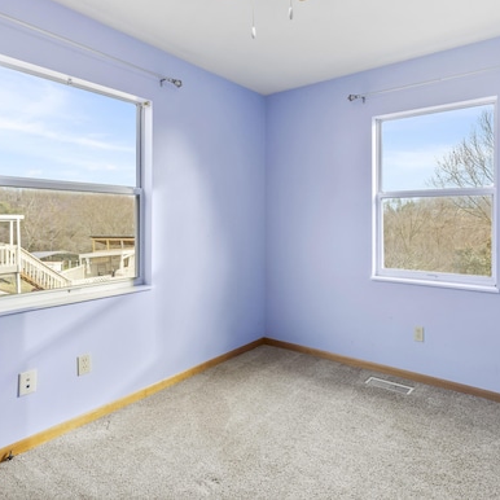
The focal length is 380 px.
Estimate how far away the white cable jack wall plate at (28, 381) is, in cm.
204.3
